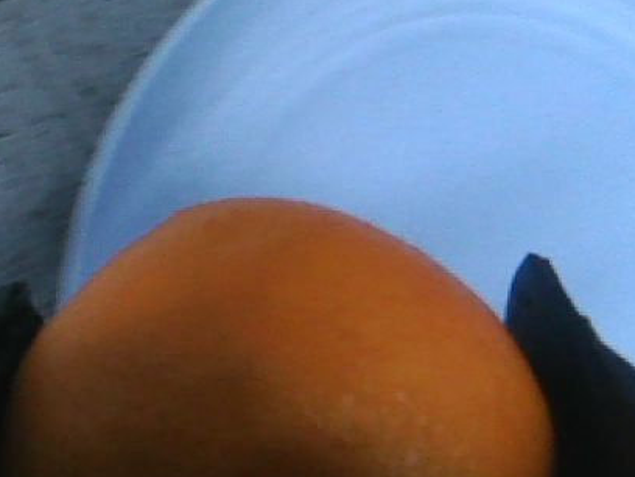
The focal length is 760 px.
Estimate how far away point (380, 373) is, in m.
0.081
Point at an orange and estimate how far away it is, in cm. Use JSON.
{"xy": [270, 353], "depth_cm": 8.1}
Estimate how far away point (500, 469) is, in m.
0.082
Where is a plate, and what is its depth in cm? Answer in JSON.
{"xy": [501, 67], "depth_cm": 23.6}
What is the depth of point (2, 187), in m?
0.222
